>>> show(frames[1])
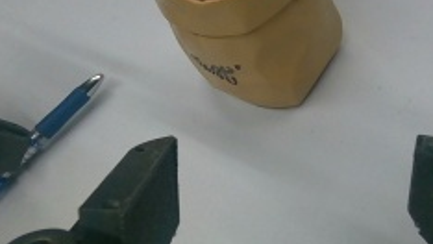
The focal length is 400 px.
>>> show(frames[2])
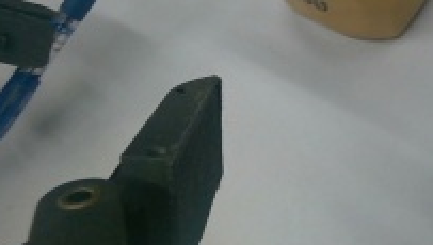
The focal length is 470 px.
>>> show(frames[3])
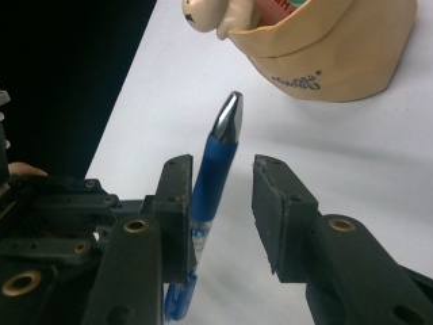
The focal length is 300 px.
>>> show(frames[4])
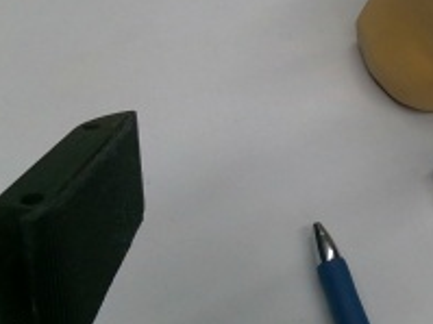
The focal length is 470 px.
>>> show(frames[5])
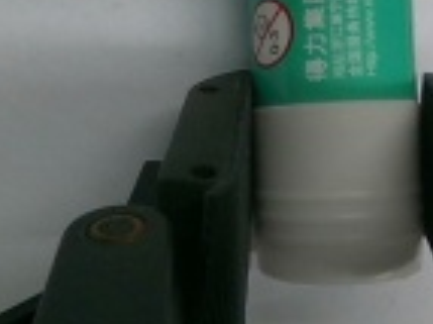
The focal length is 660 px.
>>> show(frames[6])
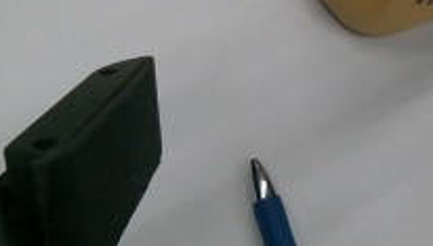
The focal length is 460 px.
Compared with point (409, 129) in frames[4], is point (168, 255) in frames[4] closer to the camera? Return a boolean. True
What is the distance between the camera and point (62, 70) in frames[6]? 19.9 cm.
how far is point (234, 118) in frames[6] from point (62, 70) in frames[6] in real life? 7.2 cm.
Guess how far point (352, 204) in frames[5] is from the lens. 8.8 cm.
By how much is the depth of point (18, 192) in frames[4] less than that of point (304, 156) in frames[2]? 11.6 cm.
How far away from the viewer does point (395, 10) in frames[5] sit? 8.8 cm.
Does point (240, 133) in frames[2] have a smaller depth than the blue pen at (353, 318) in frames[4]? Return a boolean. False
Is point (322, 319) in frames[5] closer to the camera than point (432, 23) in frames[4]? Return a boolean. True
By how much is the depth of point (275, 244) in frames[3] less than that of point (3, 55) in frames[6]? 11.9 cm.
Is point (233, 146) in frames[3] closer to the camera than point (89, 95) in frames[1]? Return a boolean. True
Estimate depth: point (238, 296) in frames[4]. 17.3 cm.
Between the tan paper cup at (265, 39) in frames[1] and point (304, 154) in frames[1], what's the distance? 5.8 cm.
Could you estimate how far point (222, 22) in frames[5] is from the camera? 11.0 cm.
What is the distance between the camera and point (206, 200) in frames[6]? 18.1 cm.
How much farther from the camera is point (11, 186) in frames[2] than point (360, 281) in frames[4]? 11.4 cm.
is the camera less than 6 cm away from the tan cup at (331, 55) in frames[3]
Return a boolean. False
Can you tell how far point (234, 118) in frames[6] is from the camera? 19.3 cm.
